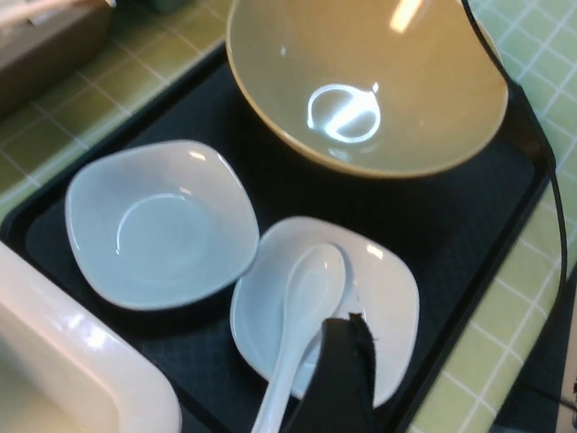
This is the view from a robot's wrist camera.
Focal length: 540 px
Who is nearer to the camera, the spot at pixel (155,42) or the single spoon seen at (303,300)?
The single spoon seen at (303,300) is closer to the camera.
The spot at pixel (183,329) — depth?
Somewhere near 37.3cm.
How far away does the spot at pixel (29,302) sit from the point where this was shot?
The spot at pixel (29,302) sits about 22.6cm away.
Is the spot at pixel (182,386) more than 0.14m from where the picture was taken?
yep
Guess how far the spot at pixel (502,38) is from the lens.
Close to 59.5cm.
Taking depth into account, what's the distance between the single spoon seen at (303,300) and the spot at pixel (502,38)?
About 39.5cm.
